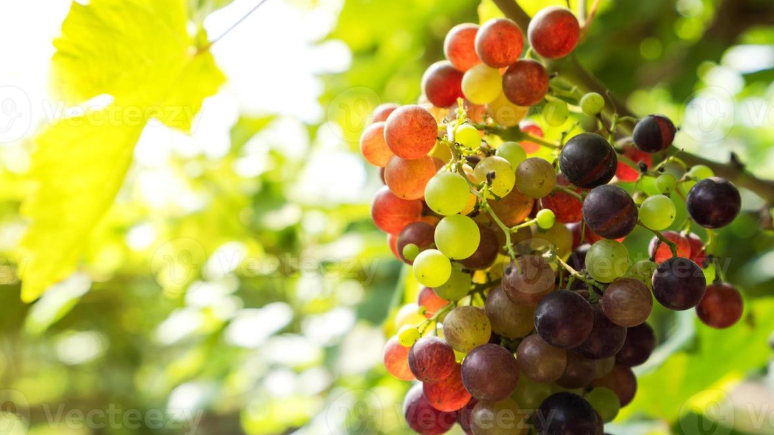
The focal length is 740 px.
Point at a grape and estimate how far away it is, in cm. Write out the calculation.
Location: (563, 319)
Edge pixels: (536, 306), (591, 330)
Size in pixels = √((591 − 536)² + (330 − 306)²) = 60 px
Physical size ≈ 1.8 cm
Depth = focal length × physical size ÷ size in pixels = 740 × 1.8 ÷ 60 = 22.2 cm
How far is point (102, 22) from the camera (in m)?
0.254
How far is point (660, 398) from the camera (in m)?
0.324
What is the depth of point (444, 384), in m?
0.240
